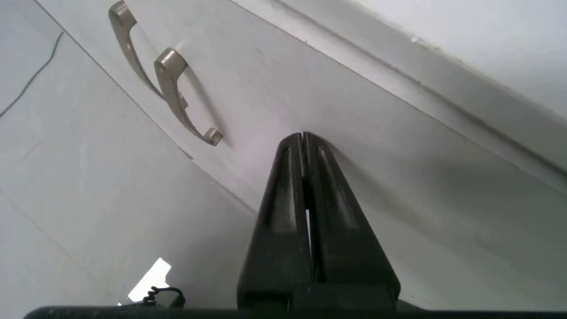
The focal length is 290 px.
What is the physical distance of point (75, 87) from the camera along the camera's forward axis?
0.977 meters

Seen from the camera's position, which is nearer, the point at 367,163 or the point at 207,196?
the point at 367,163

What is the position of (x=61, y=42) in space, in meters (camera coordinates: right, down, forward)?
(-0.788, -0.414, 1.035)

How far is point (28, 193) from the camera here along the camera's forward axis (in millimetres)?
895

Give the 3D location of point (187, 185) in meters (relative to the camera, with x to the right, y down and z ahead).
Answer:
(-0.274, 0.083, 0.852)

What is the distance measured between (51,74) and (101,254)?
0.655 metres

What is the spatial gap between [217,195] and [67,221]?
466mm

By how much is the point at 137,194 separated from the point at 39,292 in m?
0.392

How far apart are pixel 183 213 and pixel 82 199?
12.81 inches

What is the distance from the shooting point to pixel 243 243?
2.654ft

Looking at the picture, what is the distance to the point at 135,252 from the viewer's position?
828 mm

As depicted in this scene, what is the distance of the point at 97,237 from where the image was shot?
2.781 ft

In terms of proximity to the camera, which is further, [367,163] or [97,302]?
[97,302]

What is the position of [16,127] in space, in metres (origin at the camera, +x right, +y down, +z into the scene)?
(-0.872, -0.101, 0.950)

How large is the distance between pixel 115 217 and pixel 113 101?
381mm

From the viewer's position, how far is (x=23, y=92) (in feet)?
3.238

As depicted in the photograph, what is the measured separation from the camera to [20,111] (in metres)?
0.965

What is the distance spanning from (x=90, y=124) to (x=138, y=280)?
517 mm

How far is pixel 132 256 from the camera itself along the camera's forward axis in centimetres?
82.8

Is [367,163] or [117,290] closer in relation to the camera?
[367,163]

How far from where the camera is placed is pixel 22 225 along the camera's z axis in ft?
2.867
